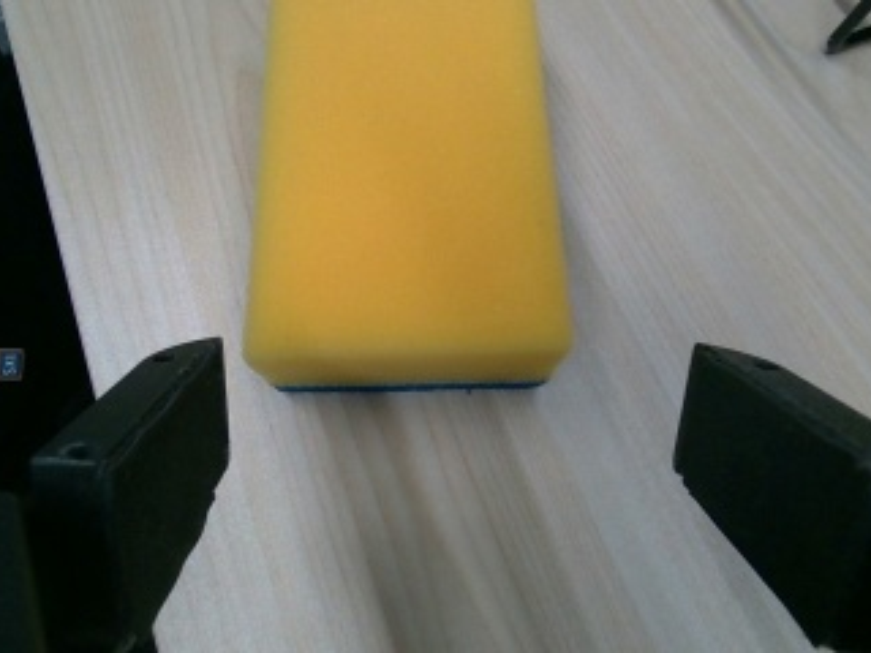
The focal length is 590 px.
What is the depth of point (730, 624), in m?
0.136
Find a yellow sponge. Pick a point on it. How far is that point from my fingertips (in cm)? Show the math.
Where the fingertips would meet: pixel (440, 360), depth ≈ 11.2 cm
Yellow sponge: pixel (409, 276), depth ≈ 13.0 cm
Forward = object depth - fingertip depth = 13.0 - 11.2 = 1.8 cm
Right of the fingertips ≈ -0.5 cm
Down from the fingertips ≈ -1.7 cm
Straight-line distance = √(forward² + right² + down²) = √(1.8² + (-0.5)² + (-1.7)²) = 2.5 cm
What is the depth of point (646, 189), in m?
0.171
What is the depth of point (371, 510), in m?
0.147
